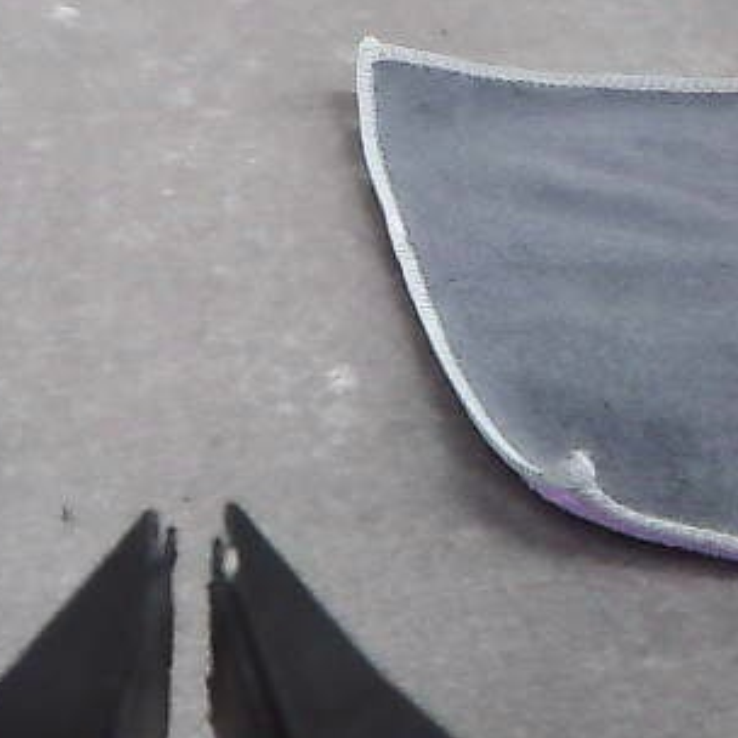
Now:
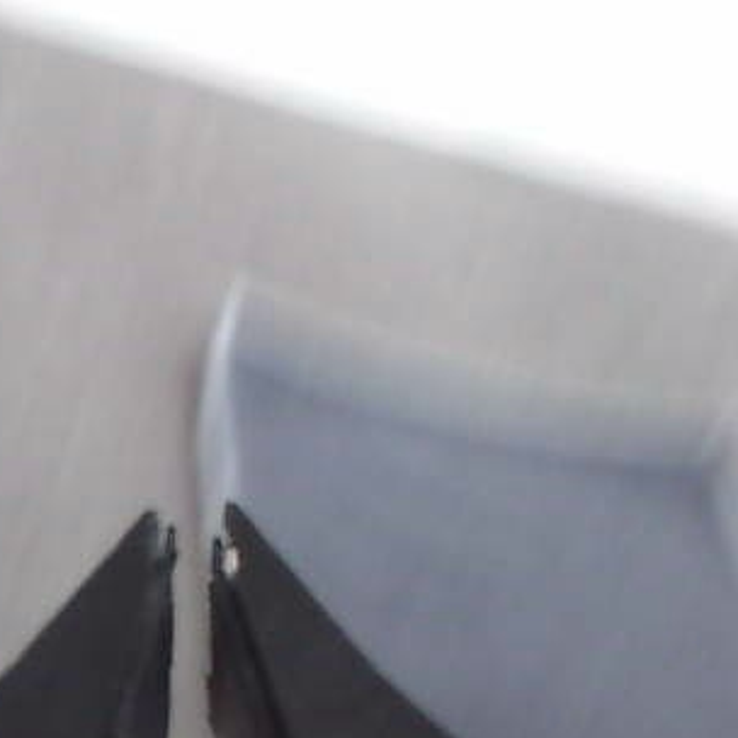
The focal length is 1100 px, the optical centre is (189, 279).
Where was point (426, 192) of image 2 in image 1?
out of view
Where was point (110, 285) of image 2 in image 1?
[234, 57]
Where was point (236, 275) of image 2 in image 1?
[372, 18]
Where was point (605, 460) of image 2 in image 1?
out of view
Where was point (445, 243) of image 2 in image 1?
out of view
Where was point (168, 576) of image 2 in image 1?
on the gripper
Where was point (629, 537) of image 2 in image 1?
out of view
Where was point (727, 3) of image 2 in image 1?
out of view
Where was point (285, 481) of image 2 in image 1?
[464, 215]
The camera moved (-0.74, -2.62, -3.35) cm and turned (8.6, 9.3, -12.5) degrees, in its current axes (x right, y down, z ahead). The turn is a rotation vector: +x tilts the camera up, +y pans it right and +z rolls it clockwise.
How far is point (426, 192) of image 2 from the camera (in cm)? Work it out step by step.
Match in image 1: out of view, so can't triangulate
Depth ≈ 68.8 cm
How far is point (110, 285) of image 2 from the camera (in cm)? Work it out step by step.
Match in image 1: (234, 57)
Lens distortion: small
Corrected for the turn = (234, 57) rotated by (-8.6, -9.3, 12.5) degrees = (85, 219)
Shift in y = 219 - 285 = -66 px
Pixels from centre = 219 - 279 = -60 px
Depth = (focal length * move down - pixels from centre * move ahead) / shift = (1100 * (-2.62) - (-60) * (-3.35)) / (-66) = (-2882 - 201) / (-66) = -3083 / (-66) = 46.7 cm
